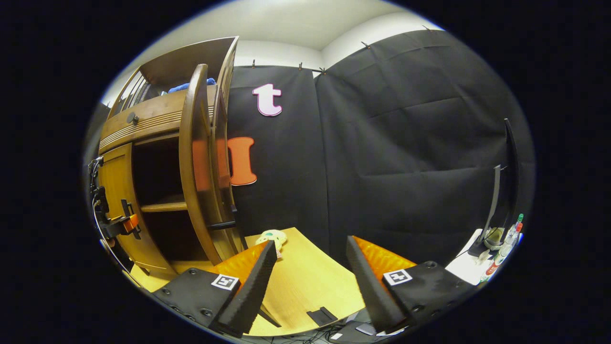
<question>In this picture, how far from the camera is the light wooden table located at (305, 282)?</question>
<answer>Close to 0.454 m.</answer>
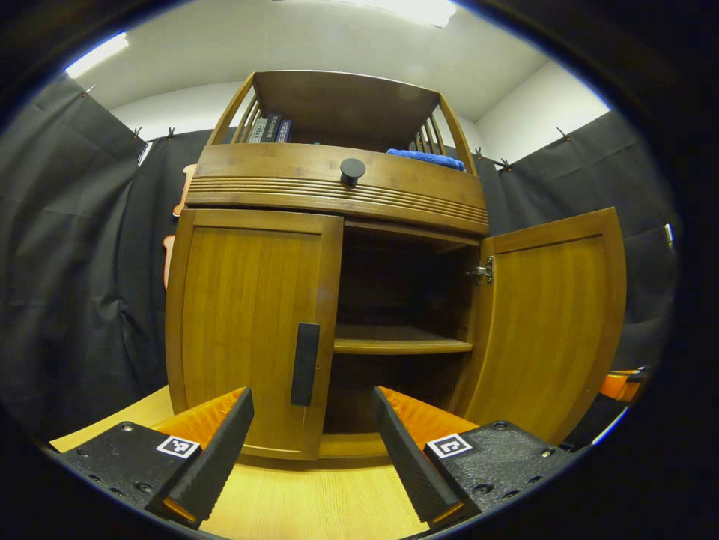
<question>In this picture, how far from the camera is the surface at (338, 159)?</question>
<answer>Close to 0.374 m.</answer>
